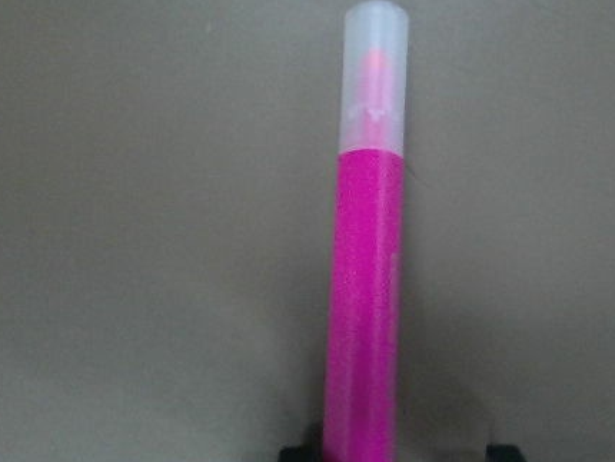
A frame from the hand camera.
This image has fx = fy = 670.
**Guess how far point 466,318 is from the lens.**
The camera is 157mm from point 466,318.

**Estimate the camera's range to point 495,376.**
Depth: 154mm.

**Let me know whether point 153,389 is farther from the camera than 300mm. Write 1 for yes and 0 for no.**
0

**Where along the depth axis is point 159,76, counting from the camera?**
That's 170mm.

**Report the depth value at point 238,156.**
166mm, roughly.

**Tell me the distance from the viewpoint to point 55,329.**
The camera is 164mm from point 55,329.

